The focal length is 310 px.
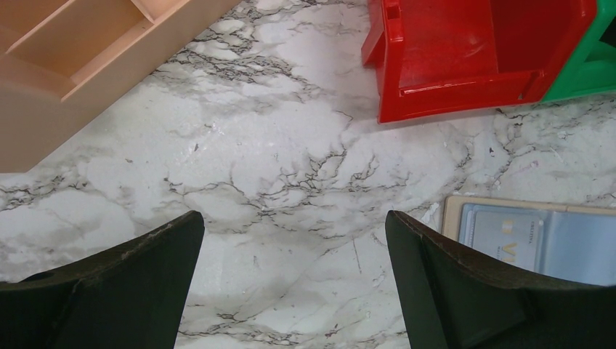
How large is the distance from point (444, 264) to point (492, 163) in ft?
0.678

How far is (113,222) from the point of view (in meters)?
0.254

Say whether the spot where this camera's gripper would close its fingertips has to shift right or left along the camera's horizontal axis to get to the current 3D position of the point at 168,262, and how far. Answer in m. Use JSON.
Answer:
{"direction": "left", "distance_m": 0.043}

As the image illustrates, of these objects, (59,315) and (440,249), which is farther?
(440,249)

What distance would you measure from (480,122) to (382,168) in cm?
8.9

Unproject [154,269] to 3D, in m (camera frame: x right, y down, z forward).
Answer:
(-0.050, 0.029, 0.100)

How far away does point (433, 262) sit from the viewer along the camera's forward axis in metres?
0.096

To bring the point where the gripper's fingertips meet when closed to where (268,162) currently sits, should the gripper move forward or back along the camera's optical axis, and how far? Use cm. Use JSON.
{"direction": "forward", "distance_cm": 10.5}

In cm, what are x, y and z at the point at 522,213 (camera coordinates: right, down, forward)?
(17.4, 2.9, 25.6)

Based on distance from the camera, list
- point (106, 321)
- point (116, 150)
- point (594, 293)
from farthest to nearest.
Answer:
point (116, 150) > point (106, 321) > point (594, 293)

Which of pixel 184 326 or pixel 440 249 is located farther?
pixel 184 326

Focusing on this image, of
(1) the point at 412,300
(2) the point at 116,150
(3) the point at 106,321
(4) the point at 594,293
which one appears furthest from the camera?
(2) the point at 116,150

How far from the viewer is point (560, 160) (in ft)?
0.850

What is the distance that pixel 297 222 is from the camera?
0.257 m

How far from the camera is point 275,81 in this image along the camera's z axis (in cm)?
25.2

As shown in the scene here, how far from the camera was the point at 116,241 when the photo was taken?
0.836 ft

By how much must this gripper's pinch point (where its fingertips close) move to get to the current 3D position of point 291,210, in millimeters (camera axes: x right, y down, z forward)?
(-9, 7, 107)

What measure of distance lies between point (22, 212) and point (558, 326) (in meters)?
0.341

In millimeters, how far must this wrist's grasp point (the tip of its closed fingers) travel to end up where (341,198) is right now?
112

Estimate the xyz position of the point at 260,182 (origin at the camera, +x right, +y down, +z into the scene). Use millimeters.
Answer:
(-41, 4, 255)

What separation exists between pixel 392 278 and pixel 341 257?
0.153 feet

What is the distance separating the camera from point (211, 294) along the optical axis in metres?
0.258

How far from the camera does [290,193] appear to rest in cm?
25.6

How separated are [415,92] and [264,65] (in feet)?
0.392

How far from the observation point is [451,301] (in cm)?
8.4
